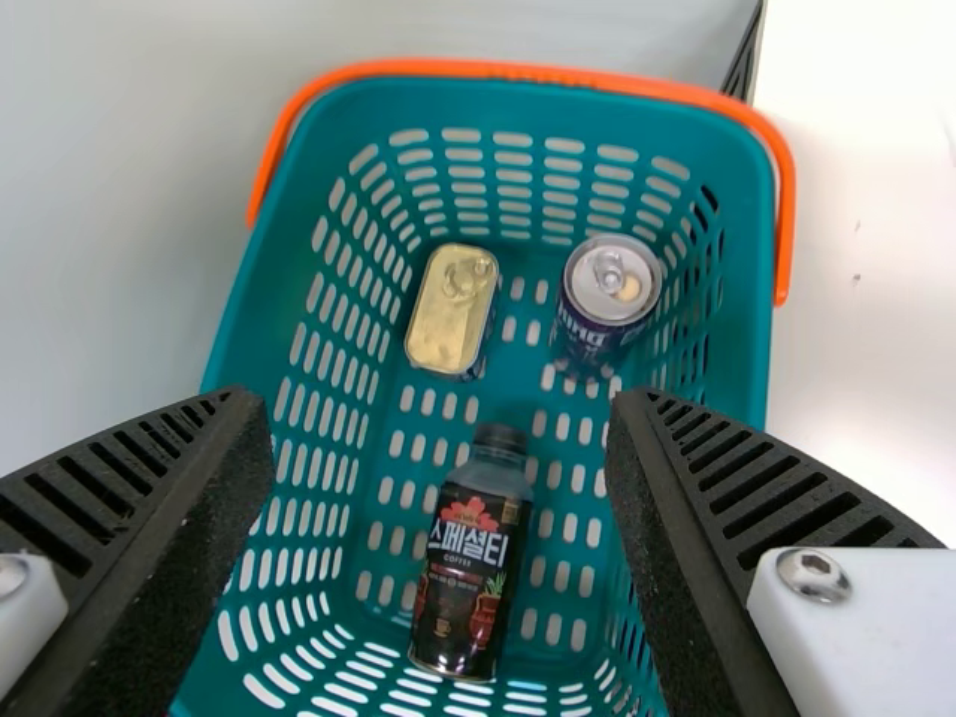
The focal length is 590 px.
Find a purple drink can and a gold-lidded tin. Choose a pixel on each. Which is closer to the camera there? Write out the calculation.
Purple drink can: pixel (613, 277), depth: about 33.1 cm
Gold-lidded tin: pixel (453, 317), depth: about 44.0 cm
Depths: 33.1 < 44.0
Answer: purple drink can
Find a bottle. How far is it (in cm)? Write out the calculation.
Pixel: (483, 508)
Edge pixels: (448, 676), (501, 425)
Size in pixels = sqrt((501 - 448)^2 + (676 - 425)^2) = 257 px
Real size: about 16.2 cm
Distance from the camera = focal length * real size / size in pixels = 590 * 16.2 / 257 = 37.2 cm
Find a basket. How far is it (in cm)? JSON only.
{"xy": [413, 156], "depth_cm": 40.6}
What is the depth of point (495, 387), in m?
0.47
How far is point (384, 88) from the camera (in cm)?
35.3
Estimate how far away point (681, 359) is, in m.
0.36
